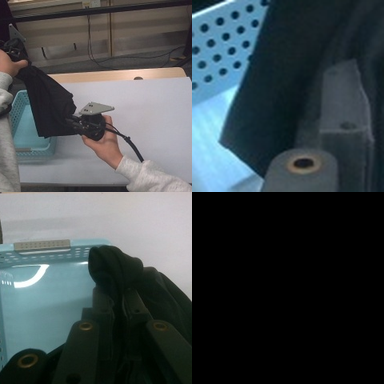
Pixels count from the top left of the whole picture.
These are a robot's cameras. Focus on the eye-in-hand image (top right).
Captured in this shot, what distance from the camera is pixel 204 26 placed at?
1.277ft

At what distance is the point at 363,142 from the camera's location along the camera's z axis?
0.078m

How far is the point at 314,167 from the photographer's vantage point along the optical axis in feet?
0.233

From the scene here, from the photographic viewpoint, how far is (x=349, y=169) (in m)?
0.079

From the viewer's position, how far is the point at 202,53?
39.9 centimetres

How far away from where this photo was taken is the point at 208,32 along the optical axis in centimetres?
39.3

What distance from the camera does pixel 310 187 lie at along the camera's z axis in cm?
6.6

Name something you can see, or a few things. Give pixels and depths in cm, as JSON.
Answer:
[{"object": "basket", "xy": [193, 73], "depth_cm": 40.3}]
